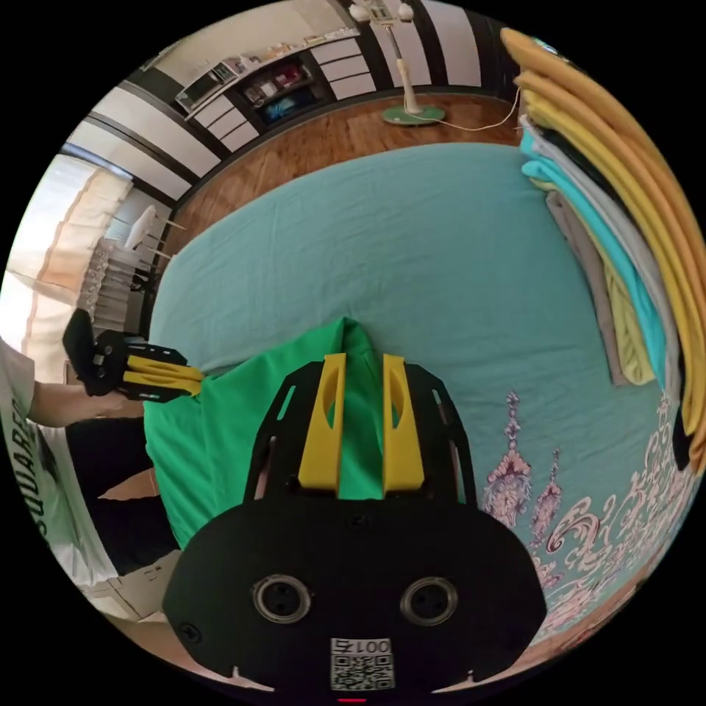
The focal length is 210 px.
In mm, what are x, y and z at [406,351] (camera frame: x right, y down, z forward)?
(45, -7, 181)

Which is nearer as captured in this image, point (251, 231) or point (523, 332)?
point (523, 332)

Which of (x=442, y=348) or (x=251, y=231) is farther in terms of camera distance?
(x=251, y=231)

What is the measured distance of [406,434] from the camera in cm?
7.3

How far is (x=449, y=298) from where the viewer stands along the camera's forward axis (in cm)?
17.4

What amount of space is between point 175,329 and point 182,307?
4.3 cm

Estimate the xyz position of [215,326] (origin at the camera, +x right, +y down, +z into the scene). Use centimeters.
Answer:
(-20.0, -4.8, 25.3)

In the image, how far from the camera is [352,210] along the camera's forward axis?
21.0 centimetres

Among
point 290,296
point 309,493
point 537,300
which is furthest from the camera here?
point 290,296

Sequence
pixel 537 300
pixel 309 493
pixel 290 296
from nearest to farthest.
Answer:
pixel 309 493 → pixel 537 300 → pixel 290 296

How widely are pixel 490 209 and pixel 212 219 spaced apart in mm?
2023

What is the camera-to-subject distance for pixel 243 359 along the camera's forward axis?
23.1cm

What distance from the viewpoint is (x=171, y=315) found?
299mm

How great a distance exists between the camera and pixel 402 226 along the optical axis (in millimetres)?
191

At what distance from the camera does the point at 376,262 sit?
0.195 meters

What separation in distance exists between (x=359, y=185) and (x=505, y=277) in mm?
209

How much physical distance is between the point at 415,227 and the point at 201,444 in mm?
390

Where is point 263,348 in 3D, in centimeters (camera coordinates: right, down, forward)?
(-10.5, -1.3, 22.3)

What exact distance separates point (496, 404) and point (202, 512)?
1.392 ft

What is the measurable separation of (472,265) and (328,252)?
0.152 metres

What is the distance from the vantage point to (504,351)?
0.514 feet

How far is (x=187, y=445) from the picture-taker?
0.799 ft

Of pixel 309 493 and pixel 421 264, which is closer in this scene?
pixel 309 493
